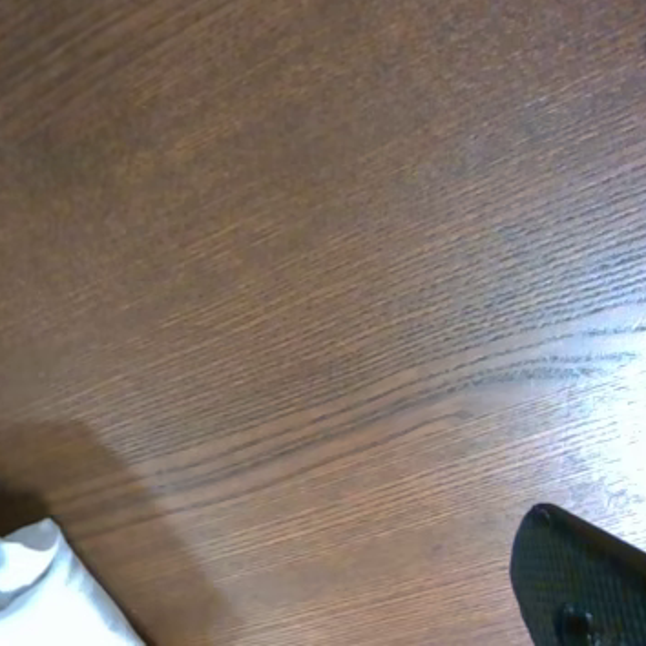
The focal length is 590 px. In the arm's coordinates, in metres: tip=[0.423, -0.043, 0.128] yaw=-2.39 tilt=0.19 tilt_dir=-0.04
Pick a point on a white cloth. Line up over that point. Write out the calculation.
White cloth: pixel (33, 601)
Spot straight below the gripper: (287, 304)
Error right in the image ≈ -0.110 m
Error up in the image ≈ -0.141 m
Image right, in the arm's axes = (cos(yaw), sin(yaw)) = (cos(-2.39), sin(-2.39)) = (-0.731, -0.683)
Image up, in the arm's axes = (-sin(yaw), cos(yaw)) = (0.683, -0.731)
Move = error right * image right + error up * image up = -0.110 * (-0.731, -0.683) + (-0.141) * (0.683, -0.731) = (-0.016, 0.178) m
Target = tip + move = (0.423, -0.043) + (-0.016, 0.178) = (0.407, 0.135) m
Distance to move = sqrt((-0.016)^2 + 0.178^2) = 0.179 m
Lined up before the move (within 0.02 m)? 0.179 >= 0.02, so no
